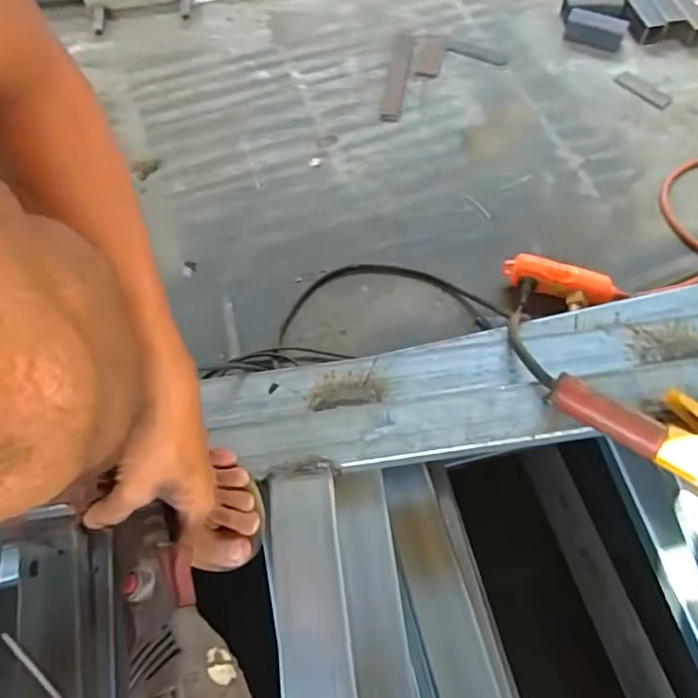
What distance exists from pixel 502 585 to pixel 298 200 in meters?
0.773

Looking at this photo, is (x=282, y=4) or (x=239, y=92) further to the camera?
(x=282, y=4)

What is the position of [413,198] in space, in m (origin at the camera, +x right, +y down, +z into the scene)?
(0.127, -0.293, 1.084)

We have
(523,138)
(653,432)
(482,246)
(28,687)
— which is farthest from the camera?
(523,138)

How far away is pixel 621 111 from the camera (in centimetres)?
117.0

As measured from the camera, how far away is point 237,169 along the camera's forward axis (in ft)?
3.780

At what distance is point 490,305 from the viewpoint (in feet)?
3.158

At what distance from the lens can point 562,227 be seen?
1036 mm

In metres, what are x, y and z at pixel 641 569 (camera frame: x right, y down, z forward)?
(0.383, 0.289, 0.714)

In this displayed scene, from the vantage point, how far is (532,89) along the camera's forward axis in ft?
3.969

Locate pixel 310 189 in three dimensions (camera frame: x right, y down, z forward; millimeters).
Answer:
(-75, -319, 1120)

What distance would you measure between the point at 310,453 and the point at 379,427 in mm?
72

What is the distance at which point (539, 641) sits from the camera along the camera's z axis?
0.776 meters

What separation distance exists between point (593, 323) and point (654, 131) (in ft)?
2.428

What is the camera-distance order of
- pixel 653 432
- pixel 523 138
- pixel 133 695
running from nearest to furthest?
pixel 133 695
pixel 653 432
pixel 523 138

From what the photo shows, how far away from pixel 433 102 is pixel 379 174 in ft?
0.812

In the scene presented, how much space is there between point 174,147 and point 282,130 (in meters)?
0.228

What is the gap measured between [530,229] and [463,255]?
144mm

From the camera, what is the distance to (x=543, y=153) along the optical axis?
1.127 m

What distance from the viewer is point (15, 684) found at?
2.552ft

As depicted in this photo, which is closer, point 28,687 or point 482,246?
point 28,687

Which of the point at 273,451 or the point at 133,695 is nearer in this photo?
the point at 133,695

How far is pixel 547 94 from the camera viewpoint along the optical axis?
119.5 centimetres
